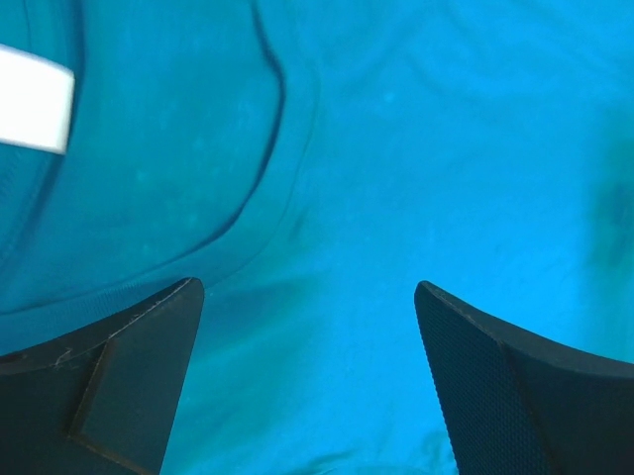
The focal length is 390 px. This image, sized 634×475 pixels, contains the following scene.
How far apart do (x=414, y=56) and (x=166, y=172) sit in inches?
5.72

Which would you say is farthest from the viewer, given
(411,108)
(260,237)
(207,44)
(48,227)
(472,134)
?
(472,134)

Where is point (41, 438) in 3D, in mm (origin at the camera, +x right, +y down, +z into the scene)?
(-44, 32, 63)

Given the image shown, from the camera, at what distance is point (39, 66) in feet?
0.379

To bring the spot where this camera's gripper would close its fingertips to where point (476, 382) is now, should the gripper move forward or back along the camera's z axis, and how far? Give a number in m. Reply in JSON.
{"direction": "back", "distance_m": 0.057}

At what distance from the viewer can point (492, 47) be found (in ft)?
0.798

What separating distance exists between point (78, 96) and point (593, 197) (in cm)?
41.3

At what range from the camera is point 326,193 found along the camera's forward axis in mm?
185

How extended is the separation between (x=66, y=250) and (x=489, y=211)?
246mm

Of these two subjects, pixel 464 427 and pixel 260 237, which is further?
pixel 260 237

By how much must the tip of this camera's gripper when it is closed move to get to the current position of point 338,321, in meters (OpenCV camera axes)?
(0.016, 0.023, 0.050)

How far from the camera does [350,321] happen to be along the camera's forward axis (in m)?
0.204

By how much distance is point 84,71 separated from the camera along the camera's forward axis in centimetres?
12.4

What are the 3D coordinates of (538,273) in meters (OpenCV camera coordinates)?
(0.187, 0.026, 0.314)

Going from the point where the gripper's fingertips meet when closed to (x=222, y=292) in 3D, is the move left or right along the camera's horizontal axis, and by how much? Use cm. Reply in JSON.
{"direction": "left", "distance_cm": 3.5}

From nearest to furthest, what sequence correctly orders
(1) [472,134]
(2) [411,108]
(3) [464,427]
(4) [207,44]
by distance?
1. (3) [464,427]
2. (4) [207,44]
3. (2) [411,108]
4. (1) [472,134]

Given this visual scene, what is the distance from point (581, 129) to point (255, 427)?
349 mm

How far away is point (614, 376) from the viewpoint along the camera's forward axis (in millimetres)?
59

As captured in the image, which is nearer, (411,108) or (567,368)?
(567,368)

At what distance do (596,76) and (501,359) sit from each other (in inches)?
14.35

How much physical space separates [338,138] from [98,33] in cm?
10.4

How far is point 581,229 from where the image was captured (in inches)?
13.80

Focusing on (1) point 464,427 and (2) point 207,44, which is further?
(2) point 207,44

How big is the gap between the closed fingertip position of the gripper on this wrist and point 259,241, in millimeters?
33

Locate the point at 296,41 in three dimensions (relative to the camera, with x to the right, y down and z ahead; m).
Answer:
(-0.005, -0.086, 0.166)

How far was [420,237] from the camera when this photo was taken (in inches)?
8.93

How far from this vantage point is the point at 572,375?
0.060m
